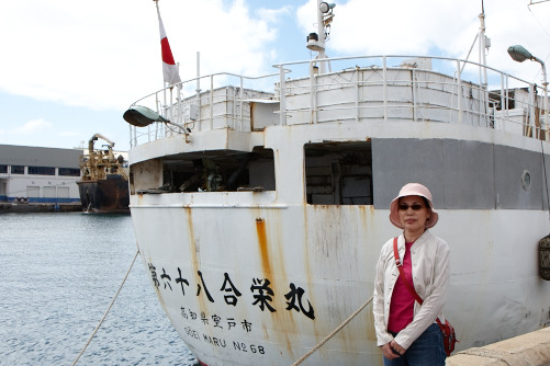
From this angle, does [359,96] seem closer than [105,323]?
Yes

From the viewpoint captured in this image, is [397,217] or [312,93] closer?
[397,217]

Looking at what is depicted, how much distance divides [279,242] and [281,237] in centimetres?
8

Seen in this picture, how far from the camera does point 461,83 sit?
24.7ft

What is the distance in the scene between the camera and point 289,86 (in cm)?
807

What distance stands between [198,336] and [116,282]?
15391mm

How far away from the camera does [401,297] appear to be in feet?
11.4

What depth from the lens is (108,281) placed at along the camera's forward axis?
23.3 meters

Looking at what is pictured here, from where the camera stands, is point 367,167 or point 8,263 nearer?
point 367,167

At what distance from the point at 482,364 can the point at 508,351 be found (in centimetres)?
50

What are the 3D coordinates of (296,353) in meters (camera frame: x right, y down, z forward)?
(0.31, 2.39, 7.43)

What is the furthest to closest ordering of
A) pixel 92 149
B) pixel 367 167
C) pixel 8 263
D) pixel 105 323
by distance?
pixel 92 149, pixel 8 263, pixel 105 323, pixel 367 167

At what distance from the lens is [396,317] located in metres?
3.48

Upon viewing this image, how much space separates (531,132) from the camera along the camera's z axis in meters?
9.06

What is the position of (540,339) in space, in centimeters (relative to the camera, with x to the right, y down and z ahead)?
(264, 155, 516)

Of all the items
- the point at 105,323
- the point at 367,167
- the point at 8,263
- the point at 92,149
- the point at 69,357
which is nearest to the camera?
the point at 367,167

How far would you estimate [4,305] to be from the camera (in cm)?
1796

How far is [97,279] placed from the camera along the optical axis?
23641 millimetres

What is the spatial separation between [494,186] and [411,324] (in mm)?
4519

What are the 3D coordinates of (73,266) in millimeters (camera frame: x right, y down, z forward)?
(-10234, 4272, 27701)

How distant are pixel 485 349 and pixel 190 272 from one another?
15.2ft

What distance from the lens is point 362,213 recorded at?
22.2ft

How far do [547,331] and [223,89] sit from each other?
562cm
